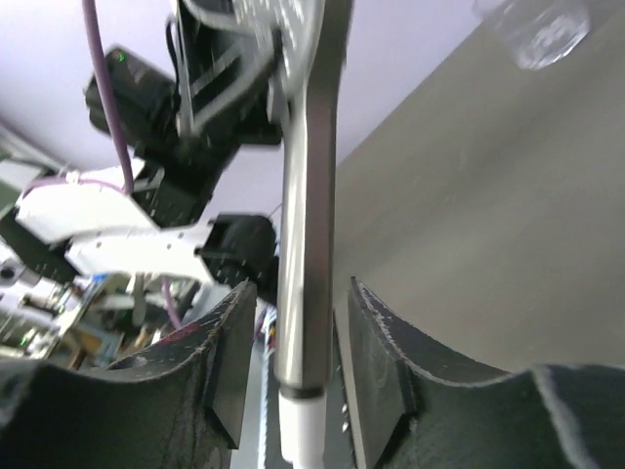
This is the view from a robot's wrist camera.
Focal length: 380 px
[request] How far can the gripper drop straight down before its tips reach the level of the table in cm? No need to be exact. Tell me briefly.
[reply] The tool tip's height over the table is 19 cm.
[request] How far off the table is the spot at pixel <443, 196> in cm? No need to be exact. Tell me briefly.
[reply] The spot at pixel <443, 196> is 0 cm above the table.
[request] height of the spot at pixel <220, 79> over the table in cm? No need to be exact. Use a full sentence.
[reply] Measured up from the table, the spot at pixel <220, 79> is at 25 cm.
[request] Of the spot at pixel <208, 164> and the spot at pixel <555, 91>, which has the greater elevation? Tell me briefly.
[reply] The one that's higher is the spot at pixel <208, 164>.
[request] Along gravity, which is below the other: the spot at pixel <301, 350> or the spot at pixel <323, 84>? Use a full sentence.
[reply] Of the spot at pixel <301, 350> and the spot at pixel <323, 84>, the spot at pixel <301, 350> is lower.
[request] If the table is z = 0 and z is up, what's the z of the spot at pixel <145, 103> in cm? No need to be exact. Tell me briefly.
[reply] The spot at pixel <145, 103> is 28 cm above the table.
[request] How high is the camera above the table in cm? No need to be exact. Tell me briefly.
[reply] The lens's height over the table is 26 cm.
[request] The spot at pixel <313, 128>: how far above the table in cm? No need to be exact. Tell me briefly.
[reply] The spot at pixel <313, 128> is 21 cm above the table.
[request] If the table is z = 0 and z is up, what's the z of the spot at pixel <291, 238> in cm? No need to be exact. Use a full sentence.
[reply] Measured up from the table, the spot at pixel <291, 238> is at 19 cm.
